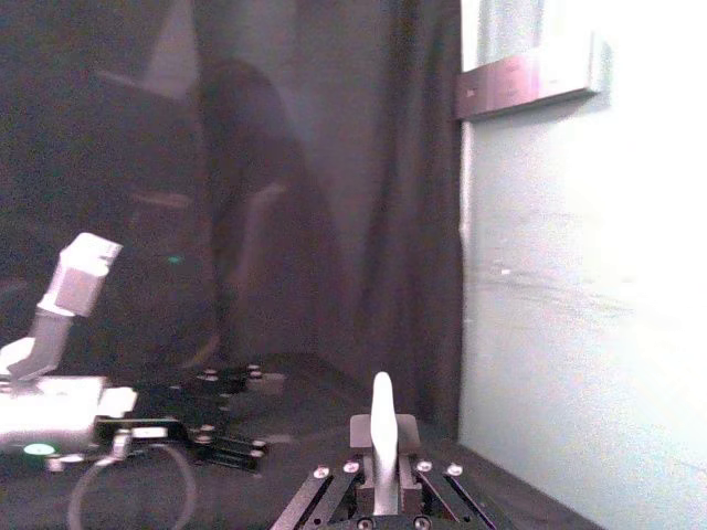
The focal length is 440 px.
What distance separates the dark curtain @ (277,188) from point (611,237)? [cm] Roughly is fine. 58
Give me the depth of point (531,271). [cm] Roughly is fine. 79
Of the dark curtain @ (277,188) and point (673,472), which is a longer way from the camera? dark curtain @ (277,188)
